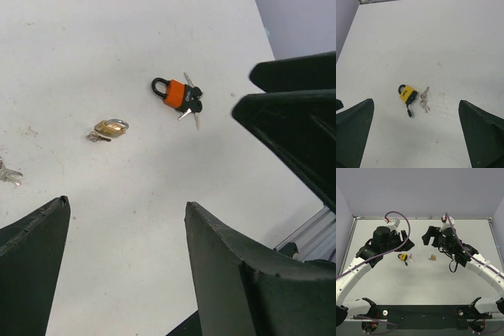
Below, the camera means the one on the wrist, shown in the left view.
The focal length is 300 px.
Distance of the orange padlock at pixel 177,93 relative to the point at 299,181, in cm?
37.9
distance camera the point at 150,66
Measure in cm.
51.3
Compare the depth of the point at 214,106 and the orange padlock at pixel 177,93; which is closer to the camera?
orange padlock at pixel 177,93
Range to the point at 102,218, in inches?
16.7
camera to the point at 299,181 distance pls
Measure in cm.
71.6
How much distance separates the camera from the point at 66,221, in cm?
14.3
